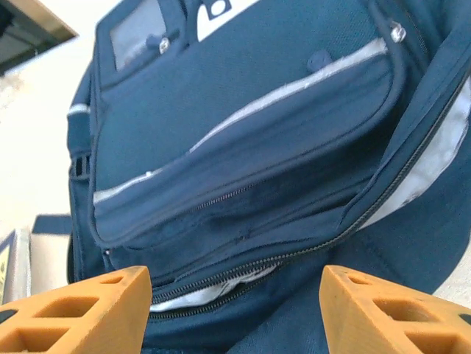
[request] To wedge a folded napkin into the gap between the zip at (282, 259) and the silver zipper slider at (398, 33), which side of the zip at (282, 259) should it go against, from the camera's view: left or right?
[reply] right
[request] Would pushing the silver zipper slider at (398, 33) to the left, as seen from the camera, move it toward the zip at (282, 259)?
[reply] yes
